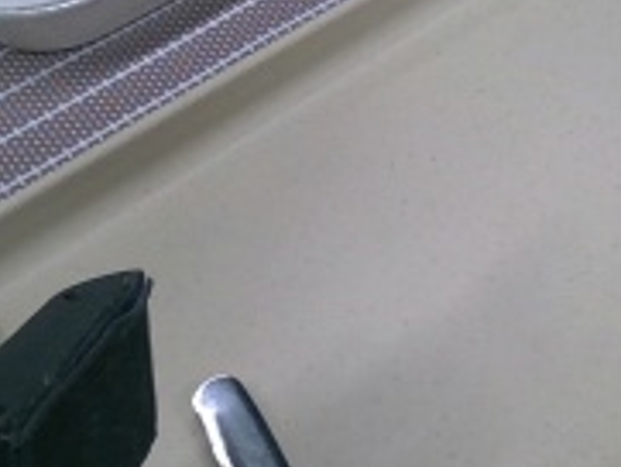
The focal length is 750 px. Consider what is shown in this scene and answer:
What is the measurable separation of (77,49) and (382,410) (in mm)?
119

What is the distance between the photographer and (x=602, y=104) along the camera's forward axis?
0.568 ft

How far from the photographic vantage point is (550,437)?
13.2cm

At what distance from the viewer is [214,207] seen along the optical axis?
0.161m

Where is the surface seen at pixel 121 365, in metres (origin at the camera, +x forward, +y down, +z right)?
(0.084, 0.015, -0.021)

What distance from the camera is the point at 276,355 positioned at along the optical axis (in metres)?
0.142

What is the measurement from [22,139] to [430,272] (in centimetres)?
9.8

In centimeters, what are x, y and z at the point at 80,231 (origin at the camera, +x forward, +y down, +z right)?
(15.7, 0.0, -4.8)

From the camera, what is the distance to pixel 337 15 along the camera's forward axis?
0.174 meters

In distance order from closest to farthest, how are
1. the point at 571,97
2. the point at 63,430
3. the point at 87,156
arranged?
the point at 63,430 < the point at 87,156 < the point at 571,97

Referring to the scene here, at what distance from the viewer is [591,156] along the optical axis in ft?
0.543

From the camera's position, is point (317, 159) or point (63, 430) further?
point (317, 159)

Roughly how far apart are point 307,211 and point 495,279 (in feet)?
0.138

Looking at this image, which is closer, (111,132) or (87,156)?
(87,156)

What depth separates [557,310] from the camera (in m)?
0.145

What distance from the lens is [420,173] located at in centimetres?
16.4

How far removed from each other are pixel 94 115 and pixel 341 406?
92 millimetres

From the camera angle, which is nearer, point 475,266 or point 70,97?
point 475,266

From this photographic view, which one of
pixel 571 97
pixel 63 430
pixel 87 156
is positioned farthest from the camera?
pixel 571 97

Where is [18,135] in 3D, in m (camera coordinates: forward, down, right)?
(0.176, -0.022, -0.067)

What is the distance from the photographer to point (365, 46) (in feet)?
0.593

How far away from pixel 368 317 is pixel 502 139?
0.055 m

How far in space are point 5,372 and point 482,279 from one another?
0.100 m
